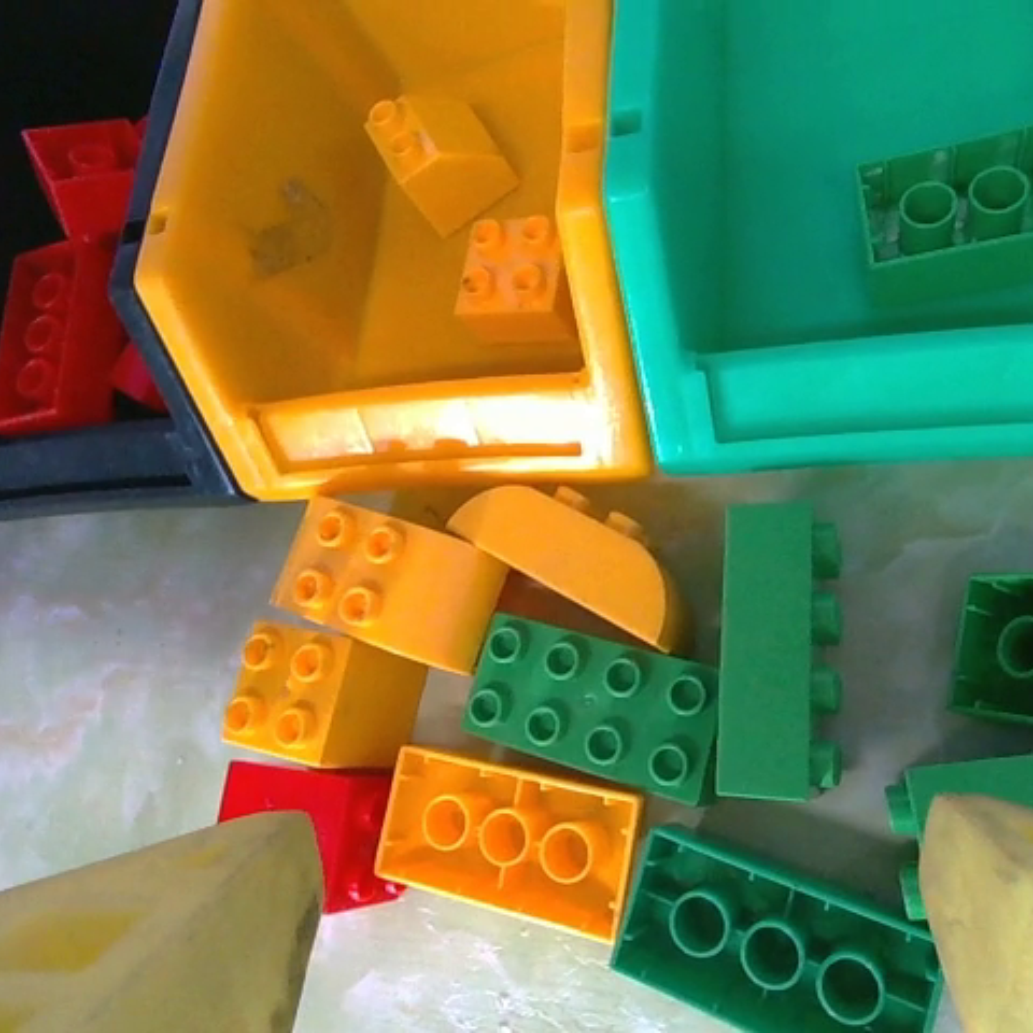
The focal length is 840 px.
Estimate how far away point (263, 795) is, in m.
0.211
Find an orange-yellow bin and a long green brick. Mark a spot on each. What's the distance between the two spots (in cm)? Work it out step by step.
Orange-yellow bin: at (300, 285), depth ≈ 24.8 cm
Long green brick: at (782, 618), depth ≈ 18.0 cm
Difference across the image ≈ 15.7 cm
Depth difference = 24.8 - 18.0 = 6.8 cm
Straight-line distance = √(difference across the image² + depth difference²) = √(15.7² + 6.8²) = 17.1 cm
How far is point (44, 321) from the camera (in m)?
0.269
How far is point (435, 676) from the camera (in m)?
0.239
